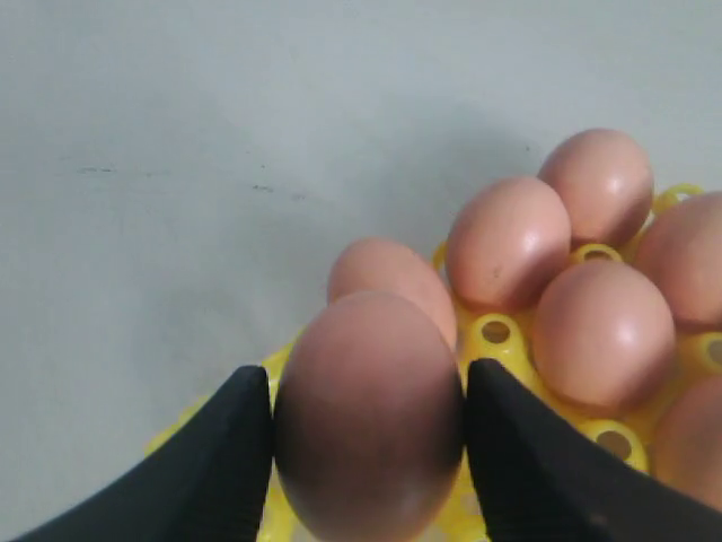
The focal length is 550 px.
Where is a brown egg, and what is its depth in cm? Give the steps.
Position in the image: (369, 400)
Opposite edges: (274, 416), (461, 416)
Size in pixels = 461 − 274 = 187 px
Physical size ≈ 3.7 cm
Depth = focal length × physical size ÷ size in pixels = 550 × 3.7 ÷ 187 = 10.9 cm
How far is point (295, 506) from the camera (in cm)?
10.8
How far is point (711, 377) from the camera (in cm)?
15.5
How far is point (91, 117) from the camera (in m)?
0.401
